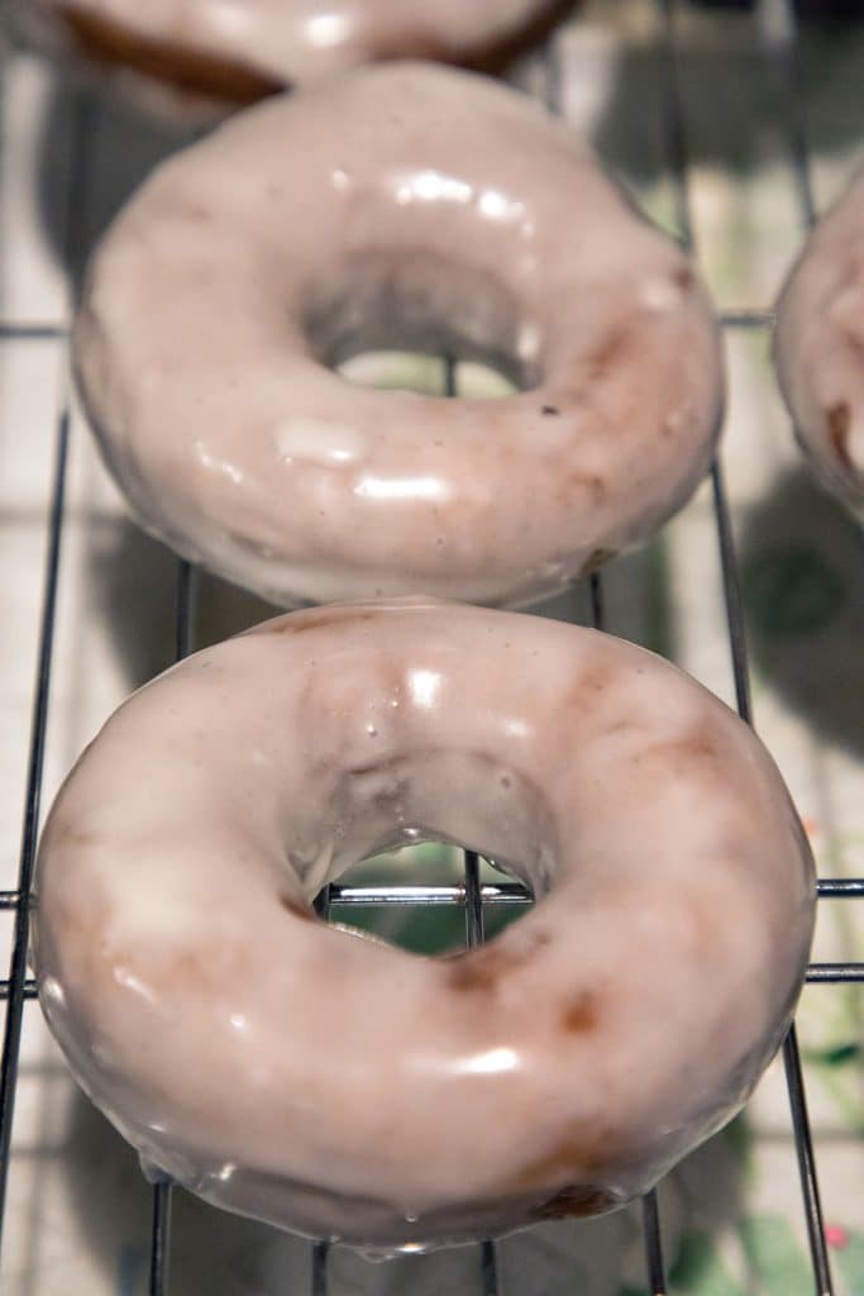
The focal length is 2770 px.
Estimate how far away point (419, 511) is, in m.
0.363
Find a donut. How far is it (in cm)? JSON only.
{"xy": [377, 1020], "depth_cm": 31.1}
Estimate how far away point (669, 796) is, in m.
0.330
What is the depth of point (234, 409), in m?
0.369
